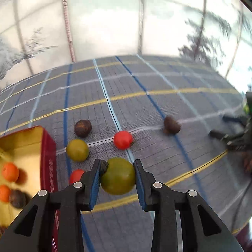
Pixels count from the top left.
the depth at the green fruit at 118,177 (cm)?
9.3 centimeters.
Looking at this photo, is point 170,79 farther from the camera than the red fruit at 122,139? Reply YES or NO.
YES.
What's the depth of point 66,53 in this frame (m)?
0.658 meters.
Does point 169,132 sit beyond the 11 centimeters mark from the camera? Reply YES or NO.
YES.
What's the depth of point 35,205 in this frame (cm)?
4.2 centimeters.
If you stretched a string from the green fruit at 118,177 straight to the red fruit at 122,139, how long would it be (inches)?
3.8 inches.
